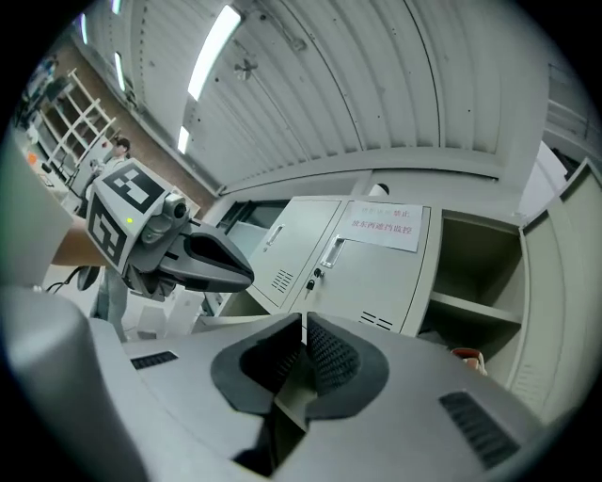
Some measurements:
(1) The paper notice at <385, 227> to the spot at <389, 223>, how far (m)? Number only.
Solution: 0.02
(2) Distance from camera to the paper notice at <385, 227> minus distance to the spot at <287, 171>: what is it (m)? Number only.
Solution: -1.70
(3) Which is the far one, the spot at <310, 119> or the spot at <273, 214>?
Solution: spot at <273, 214>
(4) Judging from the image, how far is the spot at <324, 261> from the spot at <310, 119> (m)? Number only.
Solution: 1.60
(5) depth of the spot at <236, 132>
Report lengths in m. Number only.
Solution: 1.87
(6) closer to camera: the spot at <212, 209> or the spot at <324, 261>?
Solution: spot at <324, 261>
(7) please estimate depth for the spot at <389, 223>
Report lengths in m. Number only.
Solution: 0.36
